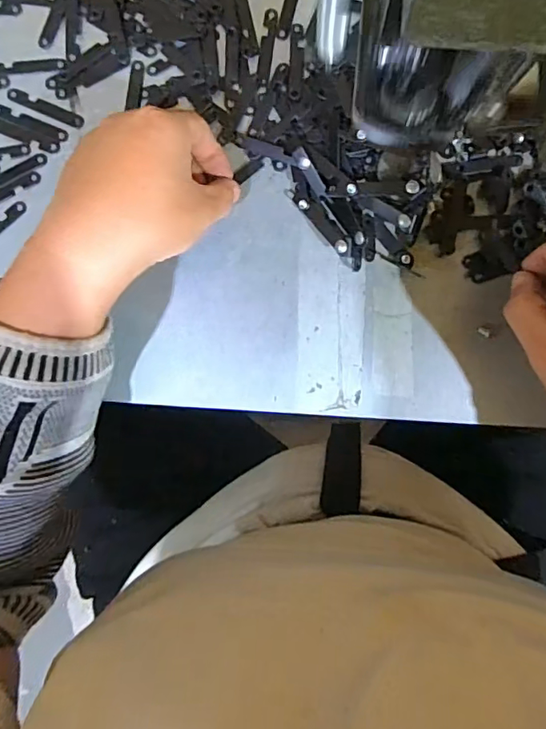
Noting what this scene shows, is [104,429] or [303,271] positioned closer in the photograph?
[303,271]

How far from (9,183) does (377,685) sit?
13.53 inches

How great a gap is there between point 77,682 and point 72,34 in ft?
1.172

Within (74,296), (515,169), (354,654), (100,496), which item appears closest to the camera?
(74,296)

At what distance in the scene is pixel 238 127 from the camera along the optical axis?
32.0cm

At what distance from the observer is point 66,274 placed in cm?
24.3

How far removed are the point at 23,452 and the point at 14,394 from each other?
0.036 meters

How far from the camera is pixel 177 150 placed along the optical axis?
0.842 feet

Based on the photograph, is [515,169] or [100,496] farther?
[100,496]

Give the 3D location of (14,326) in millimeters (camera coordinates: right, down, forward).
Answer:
(-112, -20, 245)

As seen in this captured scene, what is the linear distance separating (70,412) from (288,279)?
5.58 inches

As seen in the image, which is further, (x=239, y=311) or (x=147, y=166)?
(x=239, y=311)

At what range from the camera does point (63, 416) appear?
0.917ft

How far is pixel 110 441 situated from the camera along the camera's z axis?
54.6 centimetres

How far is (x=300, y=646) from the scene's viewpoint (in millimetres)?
274

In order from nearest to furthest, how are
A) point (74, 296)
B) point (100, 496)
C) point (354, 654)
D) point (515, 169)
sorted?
point (74, 296), point (354, 654), point (515, 169), point (100, 496)

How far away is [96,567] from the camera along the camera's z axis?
53.1cm

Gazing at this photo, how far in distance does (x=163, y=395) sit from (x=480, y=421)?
0.641 feet

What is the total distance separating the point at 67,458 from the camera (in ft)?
0.978

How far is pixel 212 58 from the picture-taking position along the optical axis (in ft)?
1.045

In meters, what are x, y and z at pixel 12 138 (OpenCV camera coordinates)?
(-0.166, -0.147, 0.336)

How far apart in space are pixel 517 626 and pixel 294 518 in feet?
0.630

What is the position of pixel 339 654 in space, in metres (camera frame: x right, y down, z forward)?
(0.033, 0.130, 0.269)
